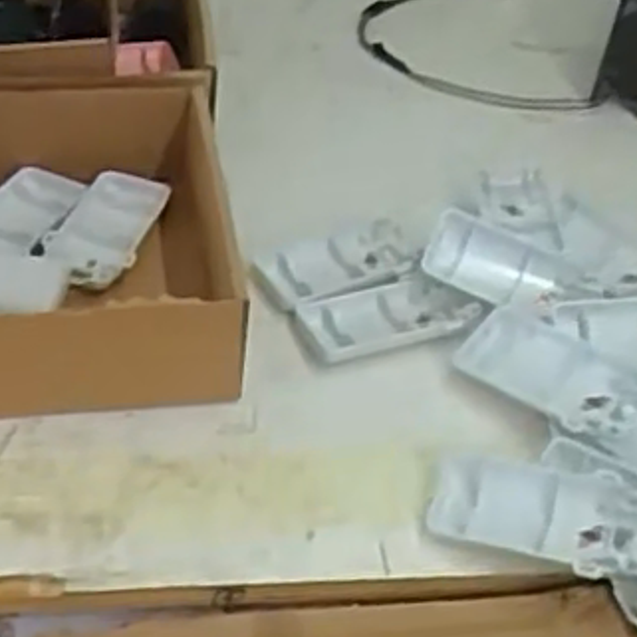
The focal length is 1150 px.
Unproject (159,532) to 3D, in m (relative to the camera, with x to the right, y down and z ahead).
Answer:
(-0.071, 0.096, 0.515)

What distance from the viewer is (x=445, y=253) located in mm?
642

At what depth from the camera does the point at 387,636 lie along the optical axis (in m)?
0.51

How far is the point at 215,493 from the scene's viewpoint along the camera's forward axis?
0.54m

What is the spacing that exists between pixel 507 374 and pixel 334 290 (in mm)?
105

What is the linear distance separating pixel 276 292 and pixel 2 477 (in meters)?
0.18

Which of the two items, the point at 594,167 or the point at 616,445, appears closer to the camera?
the point at 616,445

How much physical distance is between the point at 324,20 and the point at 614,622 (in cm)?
48.8

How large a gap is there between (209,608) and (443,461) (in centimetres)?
13.2

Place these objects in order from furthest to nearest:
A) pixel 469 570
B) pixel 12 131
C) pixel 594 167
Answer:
pixel 594 167 → pixel 12 131 → pixel 469 570

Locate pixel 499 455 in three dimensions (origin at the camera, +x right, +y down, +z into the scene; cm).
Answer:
(8.6, 6.5, 55.9)

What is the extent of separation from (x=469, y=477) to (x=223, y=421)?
12.1cm

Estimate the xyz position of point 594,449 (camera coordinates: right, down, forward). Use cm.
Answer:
(12.8, 6.1, 54.8)

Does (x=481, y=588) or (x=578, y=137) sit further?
(x=578, y=137)

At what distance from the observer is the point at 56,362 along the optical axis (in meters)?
0.54

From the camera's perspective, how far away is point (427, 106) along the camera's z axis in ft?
2.57

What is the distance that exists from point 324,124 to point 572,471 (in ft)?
1.04

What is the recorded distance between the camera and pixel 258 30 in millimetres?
828

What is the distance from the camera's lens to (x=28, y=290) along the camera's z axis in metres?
0.58

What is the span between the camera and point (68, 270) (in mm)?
618

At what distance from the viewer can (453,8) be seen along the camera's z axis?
885mm

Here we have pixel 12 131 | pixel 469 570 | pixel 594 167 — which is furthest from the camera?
pixel 594 167

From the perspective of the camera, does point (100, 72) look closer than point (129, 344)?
No
